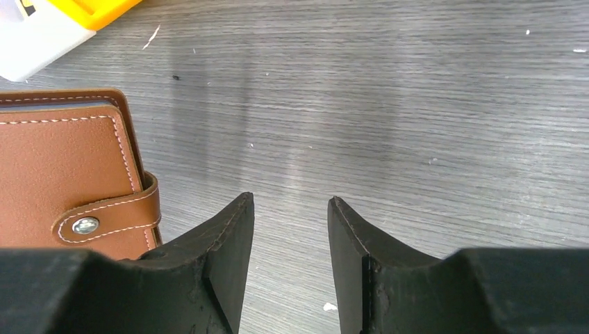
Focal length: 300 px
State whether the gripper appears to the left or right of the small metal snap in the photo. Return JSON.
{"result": "right"}
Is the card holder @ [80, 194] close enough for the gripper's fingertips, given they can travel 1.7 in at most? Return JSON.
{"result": false}
